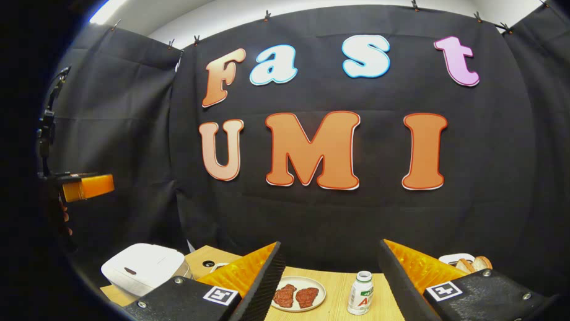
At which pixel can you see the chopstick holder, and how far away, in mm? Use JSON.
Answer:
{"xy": [456, 259], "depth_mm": 315}

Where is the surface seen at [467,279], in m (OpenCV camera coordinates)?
(0.084, 0.070, 0.048)

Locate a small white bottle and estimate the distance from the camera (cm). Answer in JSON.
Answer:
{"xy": [361, 293], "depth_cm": 34.0}

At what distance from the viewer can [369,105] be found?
1.953 feet

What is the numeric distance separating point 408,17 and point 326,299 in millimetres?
1242

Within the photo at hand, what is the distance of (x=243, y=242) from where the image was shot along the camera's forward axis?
34.68 inches

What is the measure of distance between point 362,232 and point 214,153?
72.7cm

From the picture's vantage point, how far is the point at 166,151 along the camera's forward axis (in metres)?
1.071

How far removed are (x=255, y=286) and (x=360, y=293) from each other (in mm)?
413

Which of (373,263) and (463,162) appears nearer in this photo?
(463,162)

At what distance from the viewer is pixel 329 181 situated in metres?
0.669

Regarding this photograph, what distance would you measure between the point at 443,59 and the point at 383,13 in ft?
1.120

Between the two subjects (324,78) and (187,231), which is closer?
(324,78)

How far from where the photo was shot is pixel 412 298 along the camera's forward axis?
2.33 inches

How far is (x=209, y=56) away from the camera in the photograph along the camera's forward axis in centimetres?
88.4

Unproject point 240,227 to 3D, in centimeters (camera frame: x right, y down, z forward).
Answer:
(-22.3, 35.3, 87.2)

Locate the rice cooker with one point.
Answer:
(144, 269)

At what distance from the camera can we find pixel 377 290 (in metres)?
0.464

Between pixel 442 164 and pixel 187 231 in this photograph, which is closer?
pixel 442 164

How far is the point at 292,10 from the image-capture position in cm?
69.5
